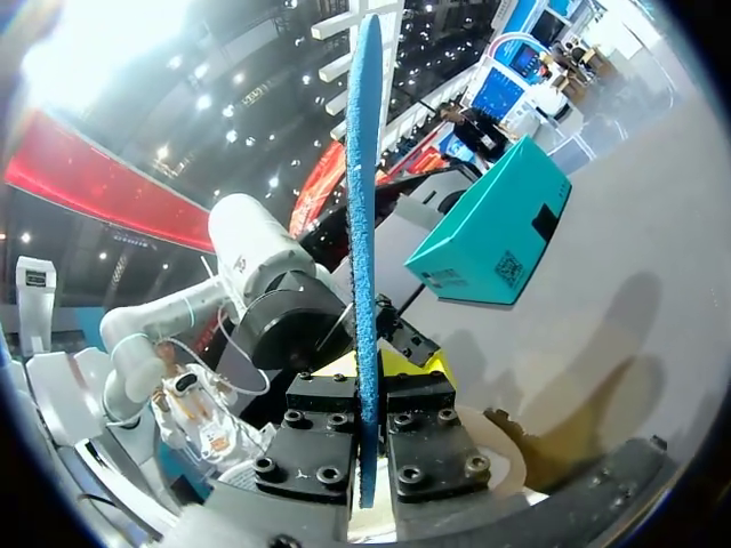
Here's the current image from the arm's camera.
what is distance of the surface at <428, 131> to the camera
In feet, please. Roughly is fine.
24 ft

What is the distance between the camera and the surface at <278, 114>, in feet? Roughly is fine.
17 ft

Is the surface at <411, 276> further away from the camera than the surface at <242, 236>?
yes

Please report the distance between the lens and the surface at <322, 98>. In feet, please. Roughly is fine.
19 ft

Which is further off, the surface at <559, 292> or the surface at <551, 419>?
the surface at <559, 292>

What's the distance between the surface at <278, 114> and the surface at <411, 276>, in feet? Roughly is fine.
18 ft

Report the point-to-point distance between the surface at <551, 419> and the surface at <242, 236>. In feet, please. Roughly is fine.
1 ft

